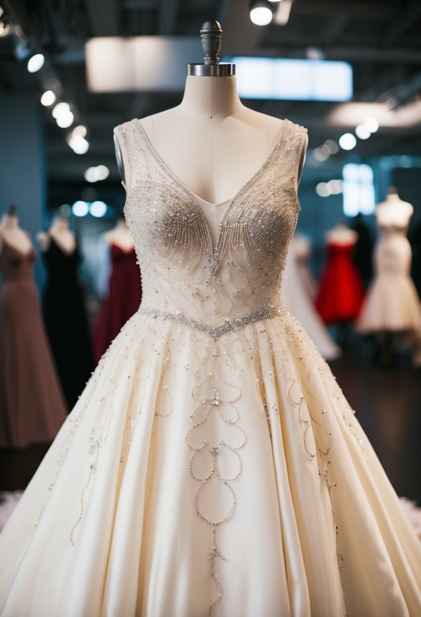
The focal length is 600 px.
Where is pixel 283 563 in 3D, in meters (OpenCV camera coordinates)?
(0.16, 0.56, 1.31)

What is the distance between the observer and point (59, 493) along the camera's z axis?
1520mm

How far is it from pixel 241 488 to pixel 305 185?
9.15m

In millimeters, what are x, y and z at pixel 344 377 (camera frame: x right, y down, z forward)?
(1303, 671, 5836)

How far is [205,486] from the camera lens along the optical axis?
4.55 ft

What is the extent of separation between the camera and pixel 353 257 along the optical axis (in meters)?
8.32

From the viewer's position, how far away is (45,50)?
464 centimetres

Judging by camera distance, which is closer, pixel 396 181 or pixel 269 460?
pixel 269 460

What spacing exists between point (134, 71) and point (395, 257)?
3301mm

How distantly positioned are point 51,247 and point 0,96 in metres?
2.88

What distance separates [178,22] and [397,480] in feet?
16.0

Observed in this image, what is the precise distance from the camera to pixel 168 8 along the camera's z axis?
5.43m

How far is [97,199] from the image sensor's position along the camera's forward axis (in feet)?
40.9

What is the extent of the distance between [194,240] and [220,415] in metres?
0.47

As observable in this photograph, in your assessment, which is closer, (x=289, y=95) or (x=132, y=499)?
(x=132, y=499)

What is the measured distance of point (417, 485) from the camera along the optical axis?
296 centimetres

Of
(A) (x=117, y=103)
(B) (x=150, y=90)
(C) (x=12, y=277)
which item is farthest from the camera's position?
(A) (x=117, y=103)

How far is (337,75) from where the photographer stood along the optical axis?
5898 millimetres

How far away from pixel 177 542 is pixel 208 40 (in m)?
1.33

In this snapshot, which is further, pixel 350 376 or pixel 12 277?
pixel 350 376

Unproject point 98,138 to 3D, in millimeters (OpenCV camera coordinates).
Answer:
(-1799, -2735, 9633)

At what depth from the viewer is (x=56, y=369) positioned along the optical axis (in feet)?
14.8

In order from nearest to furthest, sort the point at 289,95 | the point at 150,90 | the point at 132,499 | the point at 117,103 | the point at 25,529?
the point at 132,499
the point at 25,529
the point at 150,90
the point at 289,95
the point at 117,103
